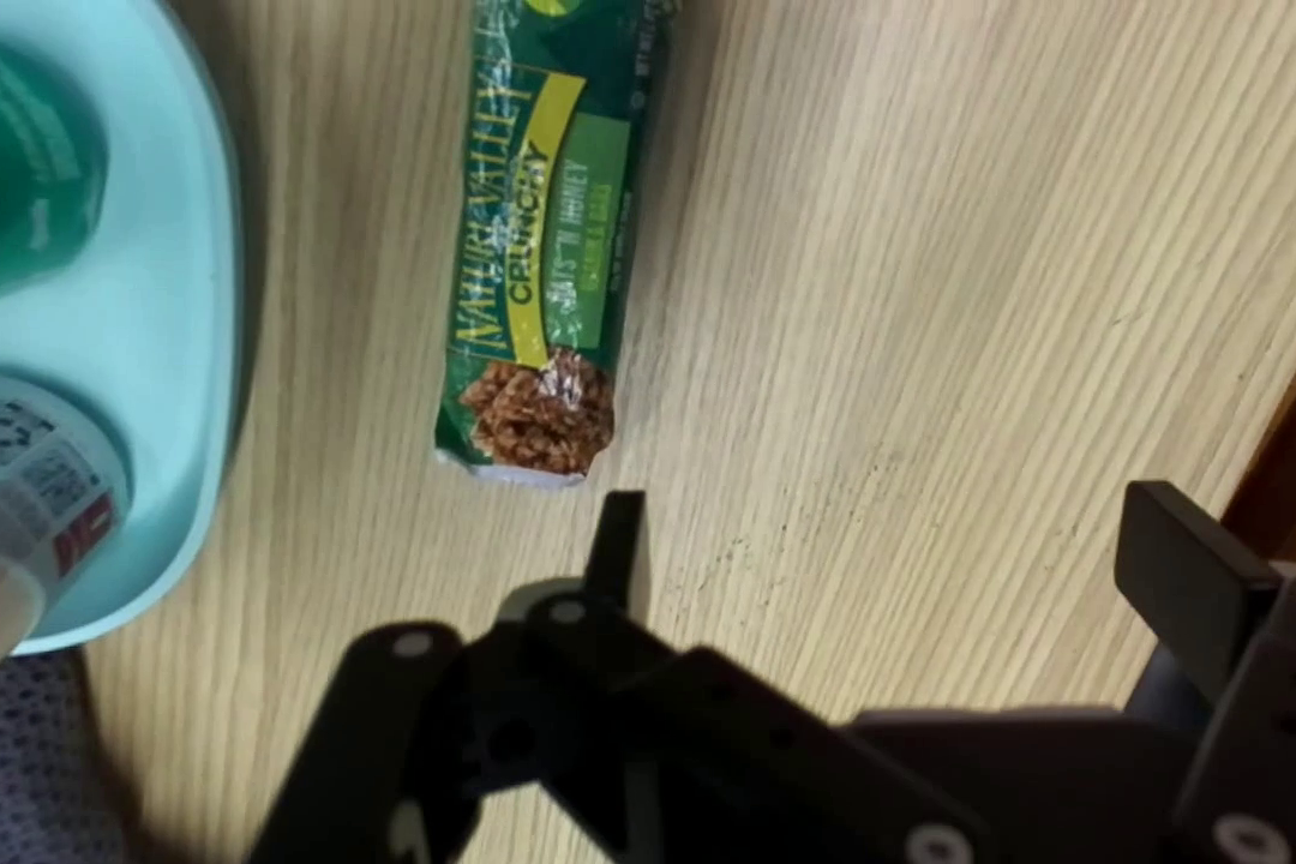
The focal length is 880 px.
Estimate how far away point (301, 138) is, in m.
0.206
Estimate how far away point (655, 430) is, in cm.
24.4
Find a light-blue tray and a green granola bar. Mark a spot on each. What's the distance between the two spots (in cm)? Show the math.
Light-blue tray: pixel (117, 334), depth ≈ 21.7 cm
Green granola bar: pixel (564, 52), depth ≈ 18.3 cm
Offset across the image ≈ 12.9 cm
Depth offset = 21.7 - 18.3 = 3.4 cm
Straight-line distance = √(offset across the image² + depth offset²) = √(12.9² + 3.4²) = 13.3 cm
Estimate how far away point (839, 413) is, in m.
0.247
